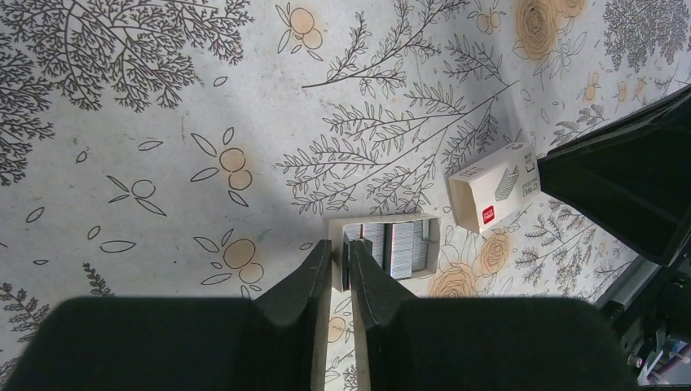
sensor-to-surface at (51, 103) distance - 0.103 m
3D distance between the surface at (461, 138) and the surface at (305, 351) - 0.150 m
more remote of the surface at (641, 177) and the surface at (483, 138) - The surface at (483, 138)
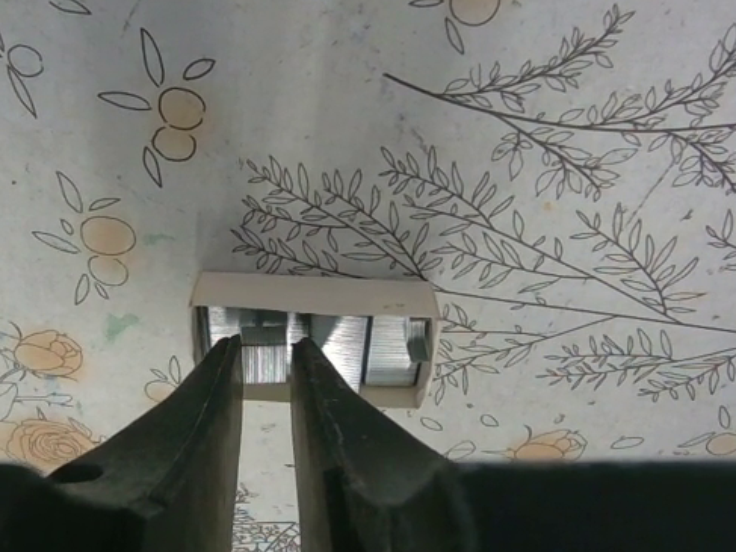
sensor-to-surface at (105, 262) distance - 0.147 m
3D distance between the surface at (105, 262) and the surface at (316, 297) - 0.051 m
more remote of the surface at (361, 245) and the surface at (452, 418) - The surface at (452, 418)
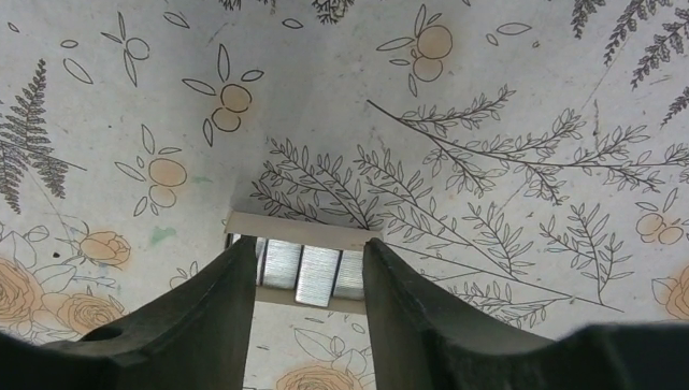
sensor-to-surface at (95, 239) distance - 0.167 m
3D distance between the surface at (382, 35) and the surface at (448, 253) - 0.084 m
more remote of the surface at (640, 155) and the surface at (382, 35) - The surface at (640, 155)
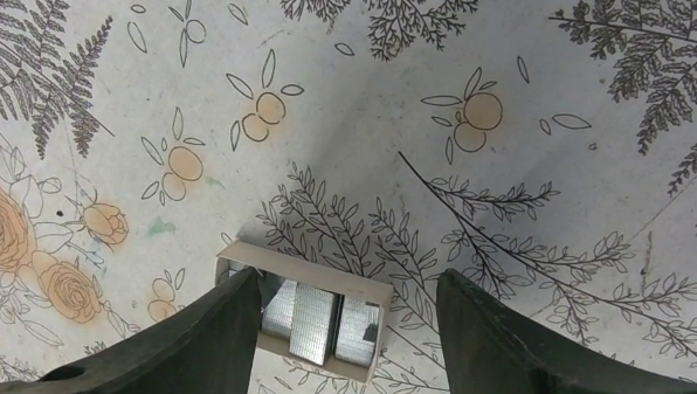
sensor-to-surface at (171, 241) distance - 0.177 m
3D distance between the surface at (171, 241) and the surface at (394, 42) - 0.102 m
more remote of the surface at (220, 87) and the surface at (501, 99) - The surface at (220, 87)
